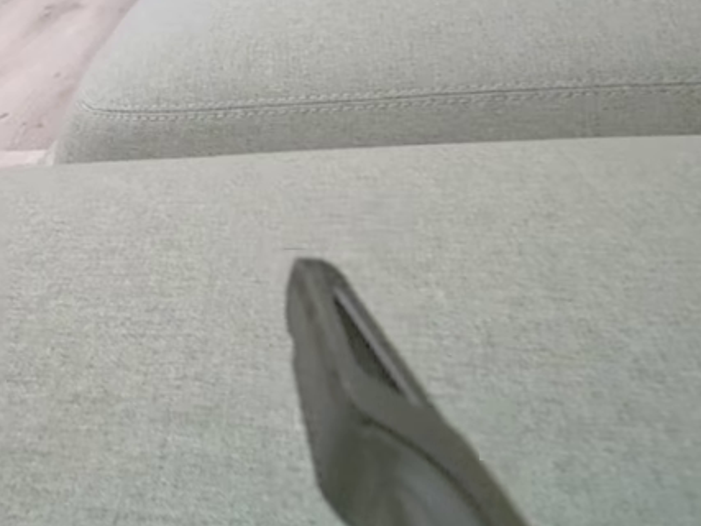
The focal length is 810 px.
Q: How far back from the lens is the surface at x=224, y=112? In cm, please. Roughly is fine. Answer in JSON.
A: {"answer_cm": 51}
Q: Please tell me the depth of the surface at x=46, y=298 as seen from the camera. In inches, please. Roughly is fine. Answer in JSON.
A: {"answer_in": 10}
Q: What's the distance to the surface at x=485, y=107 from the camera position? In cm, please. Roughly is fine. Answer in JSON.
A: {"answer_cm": 51}
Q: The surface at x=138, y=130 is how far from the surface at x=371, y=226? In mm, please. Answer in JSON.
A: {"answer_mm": 271}
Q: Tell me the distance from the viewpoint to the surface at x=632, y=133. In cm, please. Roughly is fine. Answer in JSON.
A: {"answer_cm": 51}
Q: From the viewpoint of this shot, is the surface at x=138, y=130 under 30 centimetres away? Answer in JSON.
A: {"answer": false}
